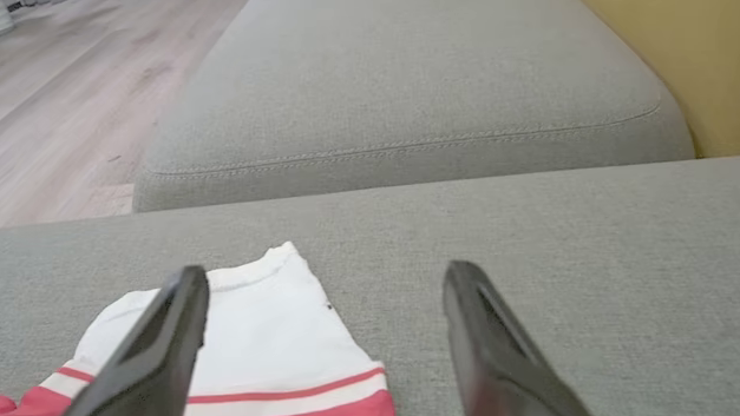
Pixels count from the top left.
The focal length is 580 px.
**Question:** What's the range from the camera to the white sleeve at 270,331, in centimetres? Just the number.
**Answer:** 27

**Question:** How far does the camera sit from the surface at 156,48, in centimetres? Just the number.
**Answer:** 222

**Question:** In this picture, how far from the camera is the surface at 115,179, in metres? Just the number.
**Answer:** 1.31

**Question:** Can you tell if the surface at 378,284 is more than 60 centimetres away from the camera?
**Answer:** No.

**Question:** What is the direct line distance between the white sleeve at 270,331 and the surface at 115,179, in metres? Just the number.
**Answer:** 1.18

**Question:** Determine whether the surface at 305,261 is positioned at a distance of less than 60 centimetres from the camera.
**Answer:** Yes.

